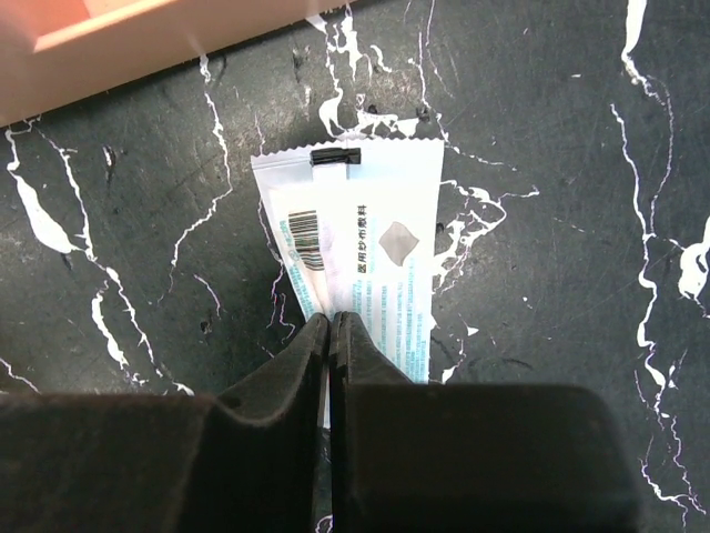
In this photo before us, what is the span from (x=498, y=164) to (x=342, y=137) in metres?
0.053

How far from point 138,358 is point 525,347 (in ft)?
0.458

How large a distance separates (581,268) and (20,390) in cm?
20.3

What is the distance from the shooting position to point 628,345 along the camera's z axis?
0.543 feet

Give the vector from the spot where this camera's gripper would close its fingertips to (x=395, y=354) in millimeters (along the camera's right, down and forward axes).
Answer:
(22, 14, 9)

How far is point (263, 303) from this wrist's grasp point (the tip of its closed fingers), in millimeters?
24

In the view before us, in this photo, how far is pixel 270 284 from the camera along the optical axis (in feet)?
0.488

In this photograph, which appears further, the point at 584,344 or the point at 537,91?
the point at 584,344

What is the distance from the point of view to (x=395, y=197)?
14.4 centimetres

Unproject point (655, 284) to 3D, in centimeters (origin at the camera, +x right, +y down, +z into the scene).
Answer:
(11.1, 0.5, 16.0)

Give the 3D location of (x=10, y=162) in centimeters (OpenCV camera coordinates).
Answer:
(-10.6, -3.3, 13.3)

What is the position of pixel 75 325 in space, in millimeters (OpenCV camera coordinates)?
(-95, 19, 147)

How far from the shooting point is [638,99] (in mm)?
143

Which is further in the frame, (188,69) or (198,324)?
(198,324)

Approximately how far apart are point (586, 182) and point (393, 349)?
3.47 inches

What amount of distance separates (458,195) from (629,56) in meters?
0.070

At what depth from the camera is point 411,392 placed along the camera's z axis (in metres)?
0.034

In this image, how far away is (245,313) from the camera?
0.494 ft

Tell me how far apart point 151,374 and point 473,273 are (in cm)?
11.9

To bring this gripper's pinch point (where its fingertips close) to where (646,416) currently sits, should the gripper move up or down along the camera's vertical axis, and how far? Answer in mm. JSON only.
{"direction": "down", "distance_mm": 42}

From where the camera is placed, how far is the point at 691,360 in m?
0.169

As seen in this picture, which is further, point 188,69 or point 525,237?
point 525,237

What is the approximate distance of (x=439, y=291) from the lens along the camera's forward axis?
0.154 meters

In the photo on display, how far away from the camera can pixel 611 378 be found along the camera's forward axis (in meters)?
0.168

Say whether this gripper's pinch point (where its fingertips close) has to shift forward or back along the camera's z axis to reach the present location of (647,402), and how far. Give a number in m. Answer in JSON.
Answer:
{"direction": "forward", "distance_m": 0.023}
